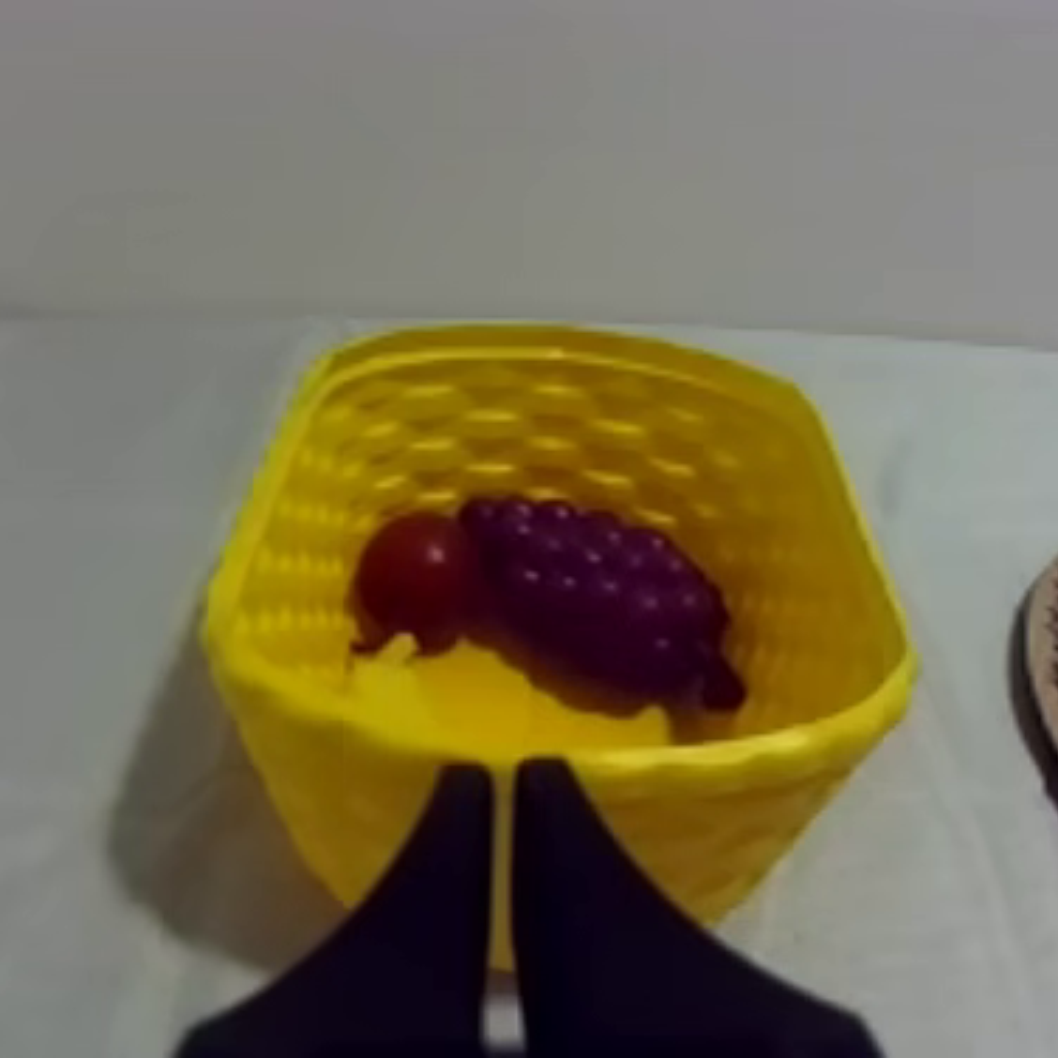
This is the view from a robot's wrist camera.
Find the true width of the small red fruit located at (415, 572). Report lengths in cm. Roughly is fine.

4 cm

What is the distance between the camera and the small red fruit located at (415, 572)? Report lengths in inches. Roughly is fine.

16 in

